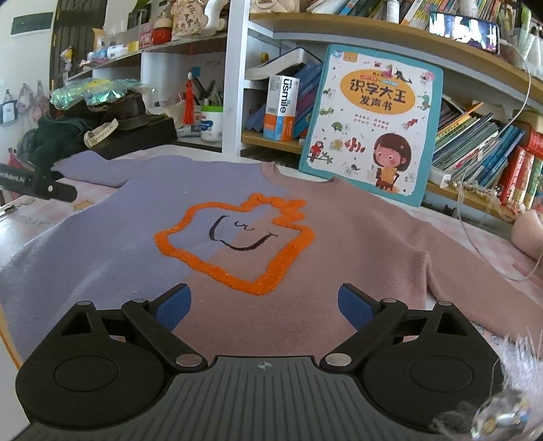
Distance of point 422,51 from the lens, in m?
0.363
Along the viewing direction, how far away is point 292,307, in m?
0.177
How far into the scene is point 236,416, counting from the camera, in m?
0.039
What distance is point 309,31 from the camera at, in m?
0.452
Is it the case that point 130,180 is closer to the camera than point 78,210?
no
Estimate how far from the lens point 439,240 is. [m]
0.276
